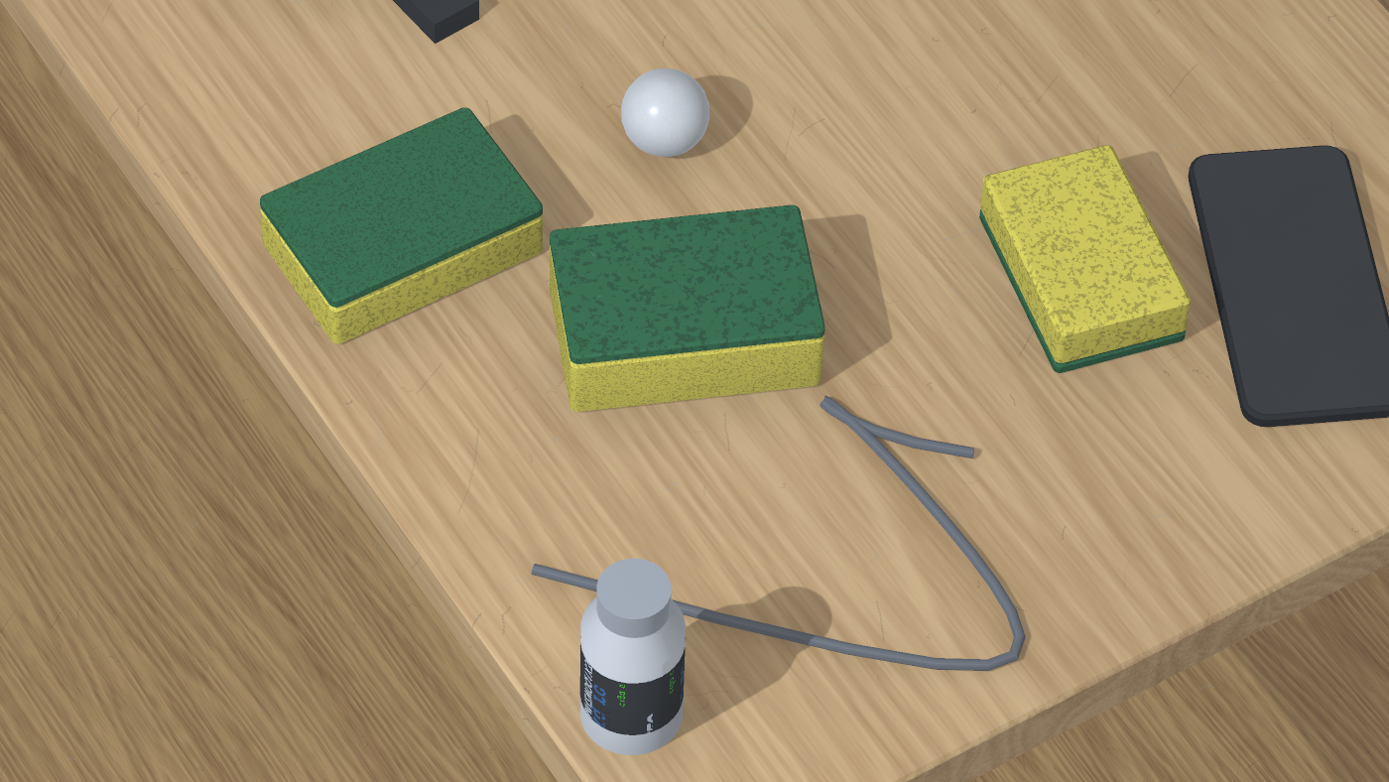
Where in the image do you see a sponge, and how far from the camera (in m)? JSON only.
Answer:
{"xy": [401, 224], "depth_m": 2.237}

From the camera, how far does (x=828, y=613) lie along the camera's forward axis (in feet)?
7.07

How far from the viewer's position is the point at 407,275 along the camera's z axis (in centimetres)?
222.5

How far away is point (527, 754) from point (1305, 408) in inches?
37.84

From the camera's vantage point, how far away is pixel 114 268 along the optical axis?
330.2 cm

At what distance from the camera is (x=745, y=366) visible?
2208 mm

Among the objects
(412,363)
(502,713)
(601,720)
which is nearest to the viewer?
(601,720)

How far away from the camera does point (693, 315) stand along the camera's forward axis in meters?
2.20

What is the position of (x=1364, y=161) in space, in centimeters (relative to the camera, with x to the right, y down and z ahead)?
(30.3, -10.4, 231.4)

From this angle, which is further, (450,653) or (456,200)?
(450,653)

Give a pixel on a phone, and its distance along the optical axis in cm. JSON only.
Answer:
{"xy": [1294, 284], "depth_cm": 225.9}

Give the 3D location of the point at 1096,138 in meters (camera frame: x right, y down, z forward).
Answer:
(0.183, -0.115, 2.319)

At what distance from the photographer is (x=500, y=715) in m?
3.10

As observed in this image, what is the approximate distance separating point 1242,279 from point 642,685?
1.202ft

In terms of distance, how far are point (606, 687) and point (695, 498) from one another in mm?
142

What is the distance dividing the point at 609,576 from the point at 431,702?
3.477 feet

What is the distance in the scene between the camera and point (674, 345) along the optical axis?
7.183 ft

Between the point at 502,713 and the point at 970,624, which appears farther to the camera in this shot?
the point at 502,713

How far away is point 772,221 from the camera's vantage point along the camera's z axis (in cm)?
223.2
